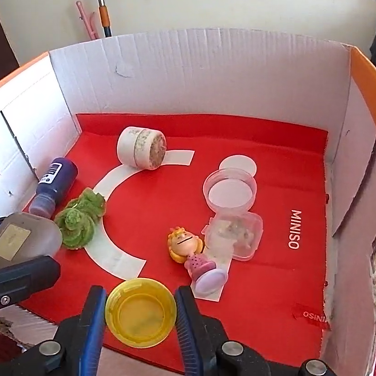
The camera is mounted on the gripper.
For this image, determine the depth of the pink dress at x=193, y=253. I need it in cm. ~17.2 cm.
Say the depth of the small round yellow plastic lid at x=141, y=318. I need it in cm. ~10.9 cm.
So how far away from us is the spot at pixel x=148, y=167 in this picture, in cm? ~23.7 cm.
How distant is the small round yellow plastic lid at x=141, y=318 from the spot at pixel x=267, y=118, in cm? ~19.4 cm.
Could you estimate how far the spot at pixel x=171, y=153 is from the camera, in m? ~0.264 m.
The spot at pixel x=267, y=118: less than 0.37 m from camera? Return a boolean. True
